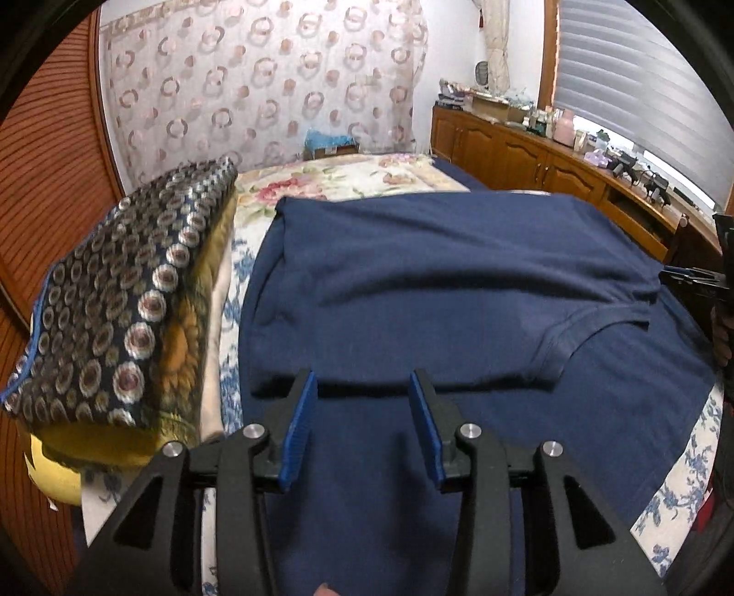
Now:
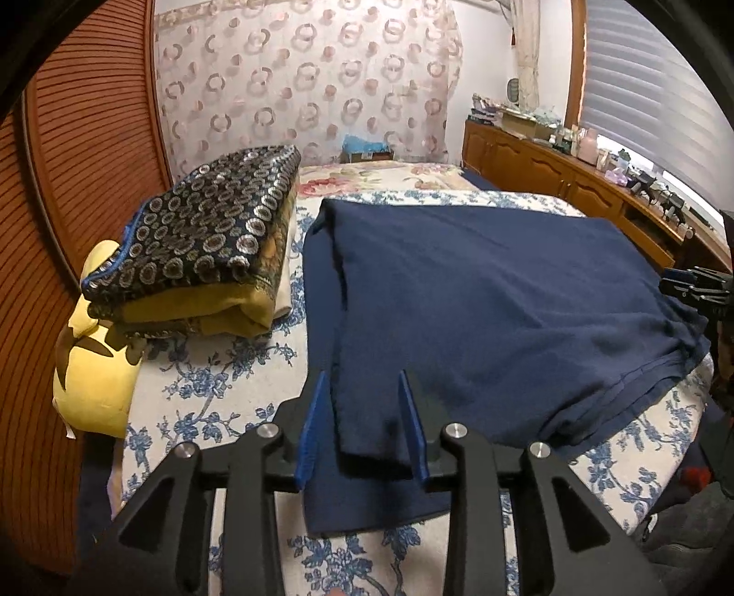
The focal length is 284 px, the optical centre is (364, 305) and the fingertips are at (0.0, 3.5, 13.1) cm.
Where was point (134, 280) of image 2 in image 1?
[33, 415]
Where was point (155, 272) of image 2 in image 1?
[46, 412]
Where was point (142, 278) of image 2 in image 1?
[38, 416]
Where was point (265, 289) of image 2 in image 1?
[175, 432]
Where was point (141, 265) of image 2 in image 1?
[35, 397]
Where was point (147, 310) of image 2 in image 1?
[62, 443]
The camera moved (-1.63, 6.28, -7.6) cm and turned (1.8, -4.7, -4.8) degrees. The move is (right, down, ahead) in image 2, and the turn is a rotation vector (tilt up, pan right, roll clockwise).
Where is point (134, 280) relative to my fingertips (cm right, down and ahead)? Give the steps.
Match in image 1: (33, 415)
Lens distortion: too large to triangulate
Estimated depth ≈ 14.4 cm
Right of the camera ≈ -15.6 cm
Down from the camera ≈ -1.7 cm
Offset = (right, down, depth) - fingertips = (-15.6, -1.7, 14.4) - (0.0, 3.5, 13.1) = (-15.6, -5.2, 1.3) cm
If I closed now, would that point be between the fingertips? no
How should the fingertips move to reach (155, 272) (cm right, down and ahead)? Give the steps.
Match in image 1: (46, 412)
Lens distortion: too large to triangulate
Estimated depth ≈ 14.5 cm
Right of the camera ≈ -13.5 cm
Down from the camera ≈ -2.1 cm
Offset = (right, down, depth) - fingertips = (-13.5, -2.1, 14.5) - (0.0, 3.5, 13.1) = (-13.5, -5.6, 1.4) cm
If I closed now, would that point be between the fingertips? no
